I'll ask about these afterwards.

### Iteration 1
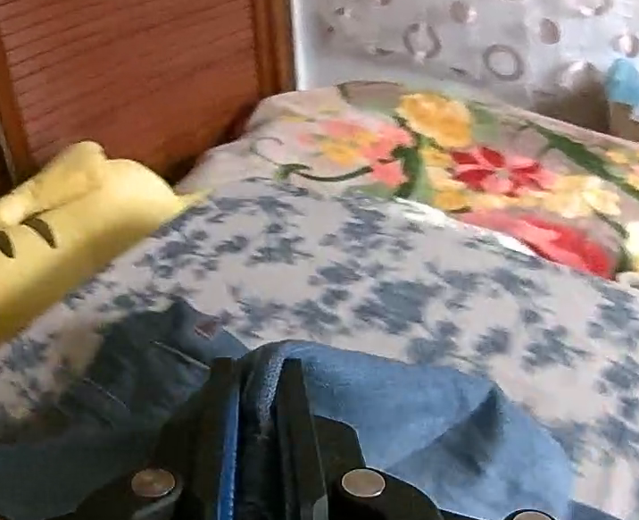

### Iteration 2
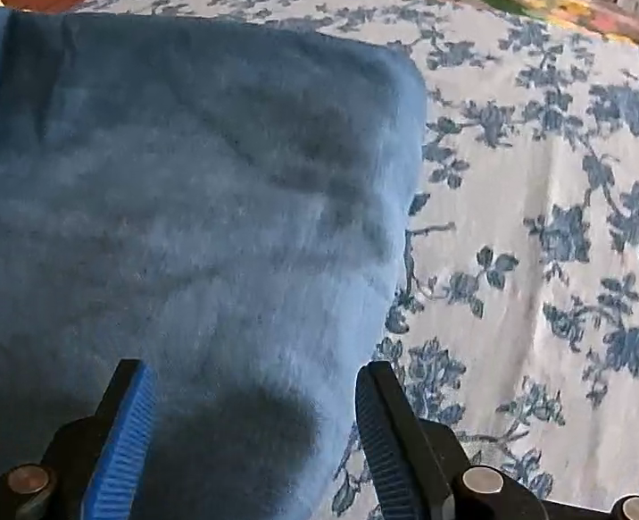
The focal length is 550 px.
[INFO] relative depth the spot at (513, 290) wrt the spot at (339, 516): 0.06 metres
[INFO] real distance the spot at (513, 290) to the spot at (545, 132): 0.13 metres
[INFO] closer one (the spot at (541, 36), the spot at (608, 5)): the spot at (541, 36)
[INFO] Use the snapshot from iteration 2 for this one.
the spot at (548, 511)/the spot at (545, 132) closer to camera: the spot at (548, 511)
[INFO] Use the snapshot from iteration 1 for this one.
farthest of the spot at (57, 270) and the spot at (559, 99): the spot at (559, 99)
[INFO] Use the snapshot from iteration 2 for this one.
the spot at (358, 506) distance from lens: 0.16 metres
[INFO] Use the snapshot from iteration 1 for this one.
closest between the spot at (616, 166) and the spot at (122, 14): the spot at (122, 14)
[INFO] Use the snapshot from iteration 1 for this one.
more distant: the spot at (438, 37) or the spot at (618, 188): the spot at (438, 37)
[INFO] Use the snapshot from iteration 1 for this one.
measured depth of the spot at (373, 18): 2.04 metres
